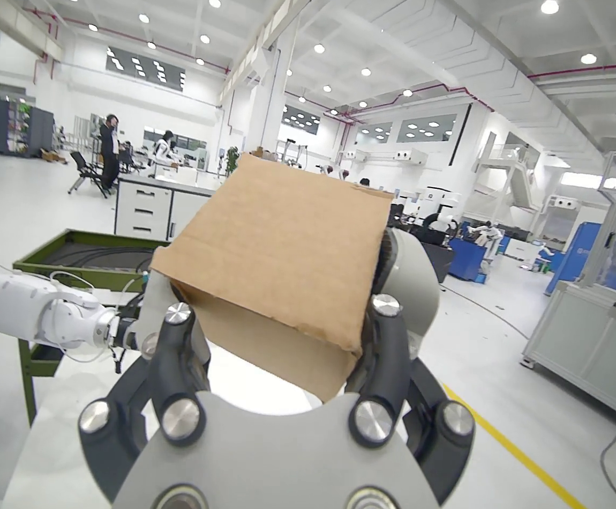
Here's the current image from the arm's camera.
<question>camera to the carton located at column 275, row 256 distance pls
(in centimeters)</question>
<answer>9.8 centimeters</answer>
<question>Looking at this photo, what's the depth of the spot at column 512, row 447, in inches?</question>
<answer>58.2 inches</answer>
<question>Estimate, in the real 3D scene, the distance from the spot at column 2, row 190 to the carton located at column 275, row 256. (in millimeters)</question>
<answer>5027 millimeters</answer>
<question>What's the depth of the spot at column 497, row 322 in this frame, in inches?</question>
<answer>132.2 inches</answer>
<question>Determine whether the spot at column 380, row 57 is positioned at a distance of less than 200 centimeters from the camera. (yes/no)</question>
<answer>No</answer>
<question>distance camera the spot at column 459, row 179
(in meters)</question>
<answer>6.170 meters</answer>
